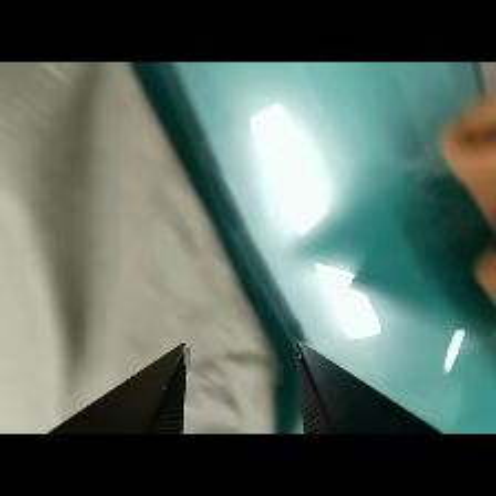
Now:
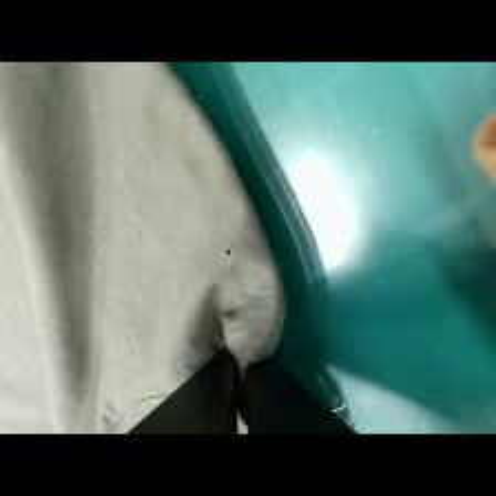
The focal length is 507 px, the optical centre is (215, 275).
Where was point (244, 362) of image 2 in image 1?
moved
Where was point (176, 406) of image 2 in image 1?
on the gripper
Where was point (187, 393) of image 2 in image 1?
on the gripper
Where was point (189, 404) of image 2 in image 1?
on the gripper
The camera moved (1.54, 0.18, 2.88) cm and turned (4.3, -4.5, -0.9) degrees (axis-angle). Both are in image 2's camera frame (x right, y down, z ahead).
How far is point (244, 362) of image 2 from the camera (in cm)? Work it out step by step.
Match in image 1: it moved, so can't triangulate
Estimated depth ~ 17.6 cm
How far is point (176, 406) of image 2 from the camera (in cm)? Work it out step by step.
Match in image 1: it moves with the camera, so can't triangulate
Estimated depth ~ 14.0 cm
